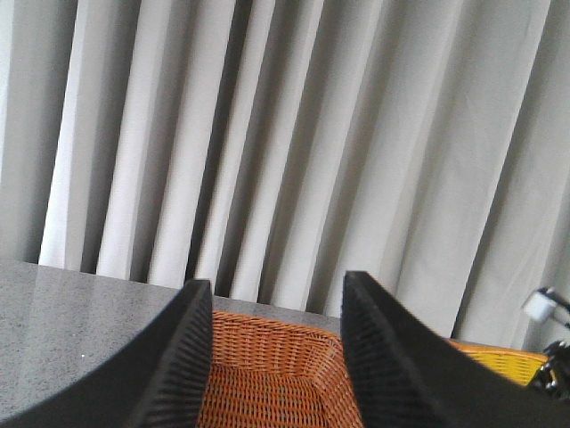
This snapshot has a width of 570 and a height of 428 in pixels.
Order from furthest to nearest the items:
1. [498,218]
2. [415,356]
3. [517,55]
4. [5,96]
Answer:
[498,218]
[517,55]
[5,96]
[415,356]

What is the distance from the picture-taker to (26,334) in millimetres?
538

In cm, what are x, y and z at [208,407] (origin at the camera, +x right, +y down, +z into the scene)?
(-8.2, 22.8, 47.2)

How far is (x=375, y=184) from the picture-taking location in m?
0.783

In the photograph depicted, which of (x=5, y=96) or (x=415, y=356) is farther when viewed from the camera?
(x=5, y=96)

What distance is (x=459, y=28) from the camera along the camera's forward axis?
72.7 cm

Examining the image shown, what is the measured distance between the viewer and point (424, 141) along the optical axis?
770 millimetres

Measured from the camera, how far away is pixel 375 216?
0.790m

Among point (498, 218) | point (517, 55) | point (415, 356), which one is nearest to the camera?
point (415, 356)

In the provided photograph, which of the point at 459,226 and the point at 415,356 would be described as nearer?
the point at 415,356

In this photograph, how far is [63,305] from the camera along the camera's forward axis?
2.050 ft

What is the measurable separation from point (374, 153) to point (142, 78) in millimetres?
412

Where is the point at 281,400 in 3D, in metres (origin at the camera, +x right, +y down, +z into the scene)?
(-0.004, 0.239, 0.508)

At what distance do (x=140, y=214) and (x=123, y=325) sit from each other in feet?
0.672

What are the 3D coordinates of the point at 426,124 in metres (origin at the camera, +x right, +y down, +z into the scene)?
(0.243, -0.121, 0.759)

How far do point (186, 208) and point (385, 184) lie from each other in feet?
1.152

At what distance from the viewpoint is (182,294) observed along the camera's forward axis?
104mm

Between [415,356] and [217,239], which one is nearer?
[415,356]

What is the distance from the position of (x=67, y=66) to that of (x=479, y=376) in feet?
2.595

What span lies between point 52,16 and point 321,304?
667 millimetres

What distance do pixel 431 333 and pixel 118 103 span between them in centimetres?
74.7

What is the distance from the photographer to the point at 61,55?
70.7 centimetres

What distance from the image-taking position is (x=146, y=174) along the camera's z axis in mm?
738
